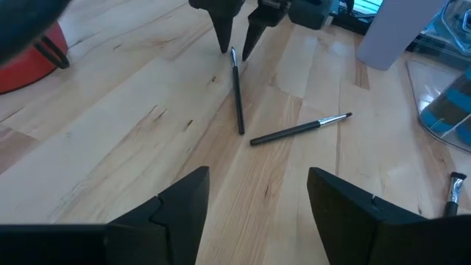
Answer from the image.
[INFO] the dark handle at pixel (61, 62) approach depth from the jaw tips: 13 centimetres
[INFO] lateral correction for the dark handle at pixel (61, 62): Left
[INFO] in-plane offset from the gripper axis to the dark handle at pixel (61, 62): 17 centimetres left / 4 centimetres up
